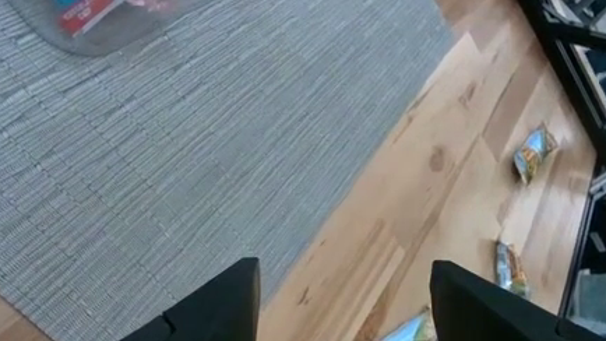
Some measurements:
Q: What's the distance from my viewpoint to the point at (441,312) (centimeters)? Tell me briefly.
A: The point at (441,312) sits 9.6cm from the camera.
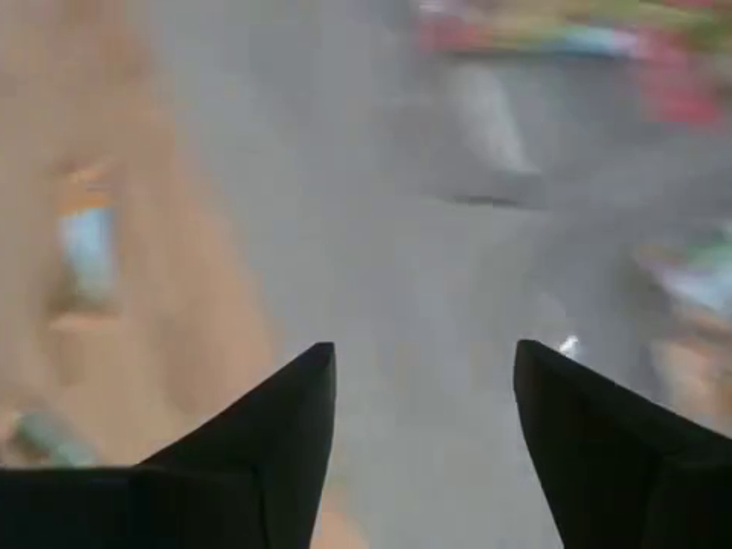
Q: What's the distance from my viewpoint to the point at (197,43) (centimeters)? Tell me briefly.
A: The point at (197,43) sits 31.4cm from the camera.
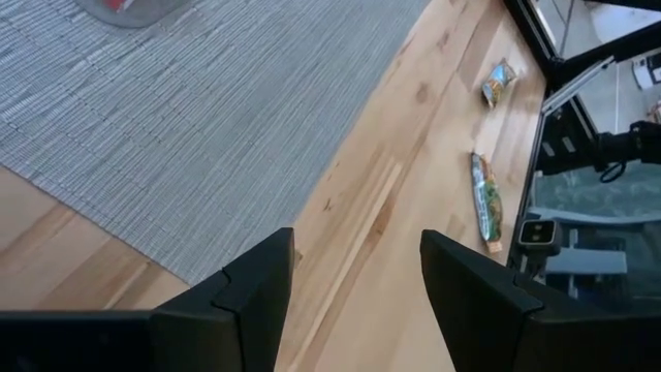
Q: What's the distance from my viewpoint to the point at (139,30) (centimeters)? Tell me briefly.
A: The point at (139,30) sits 22.2cm from the camera.
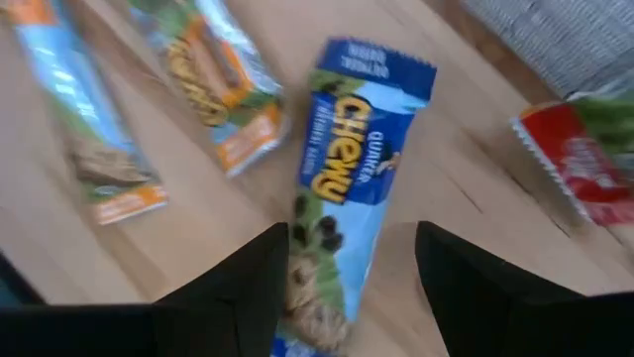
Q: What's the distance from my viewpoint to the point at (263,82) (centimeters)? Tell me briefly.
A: The point at (263,82) sits 10.4cm from the camera.
